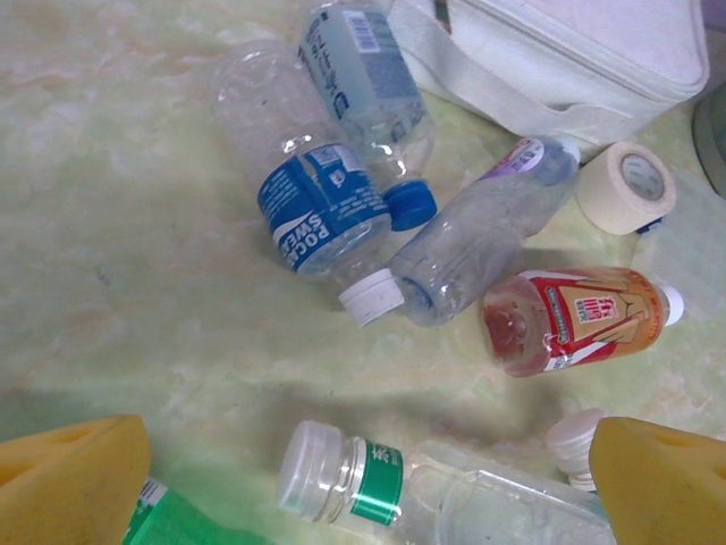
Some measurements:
Estimate how far from the lens the amber bottle located at (573, 318) is.
[A] 2 inches [B] 10 inches [C] 6 inches [D] 4 inches
B
I want to know how far the small cream tape roll located at (626, 187) is from the camera.
[A] 13 inches [B] 43 inches [C] 7 inches [D] 24 inches
A
The amber bottle located at (573, 318) — how long is it?
[A] 5 inches [B] 11 inches
A
To pick up the small cream tape roll located at (626, 187), how wide is it across? I need it in inches.
3 inches
Can you tell whether the amber bottle located at (573, 318) is broader than 1 inch?
[A] No [B] Yes
B
